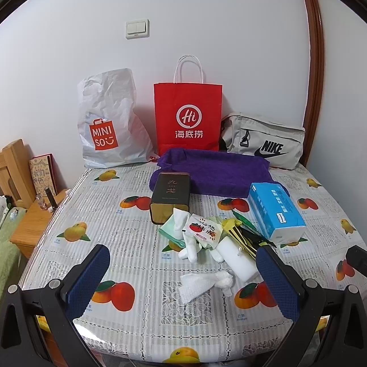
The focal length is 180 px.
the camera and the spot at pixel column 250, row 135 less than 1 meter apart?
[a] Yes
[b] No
a
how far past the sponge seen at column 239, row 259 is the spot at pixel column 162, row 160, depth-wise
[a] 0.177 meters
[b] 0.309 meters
b
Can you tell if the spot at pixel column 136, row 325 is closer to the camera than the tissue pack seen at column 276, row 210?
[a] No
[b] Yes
b
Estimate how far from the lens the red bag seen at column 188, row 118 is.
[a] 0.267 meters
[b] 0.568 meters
b
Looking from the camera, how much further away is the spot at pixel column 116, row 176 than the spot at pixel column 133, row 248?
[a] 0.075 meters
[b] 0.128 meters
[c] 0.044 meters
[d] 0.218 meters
d
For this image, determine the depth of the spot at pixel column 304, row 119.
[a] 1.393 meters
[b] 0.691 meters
b
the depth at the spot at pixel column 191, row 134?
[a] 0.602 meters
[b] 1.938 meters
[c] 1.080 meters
a
